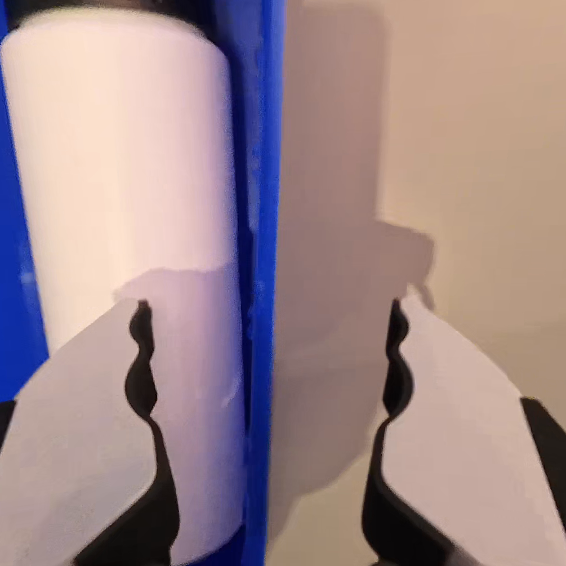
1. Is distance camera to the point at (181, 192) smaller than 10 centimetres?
No.
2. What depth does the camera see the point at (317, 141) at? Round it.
20 centimetres.
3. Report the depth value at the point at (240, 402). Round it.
17 centimetres.
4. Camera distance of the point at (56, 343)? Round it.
15 centimetres.
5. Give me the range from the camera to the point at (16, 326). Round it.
22 centimetres.
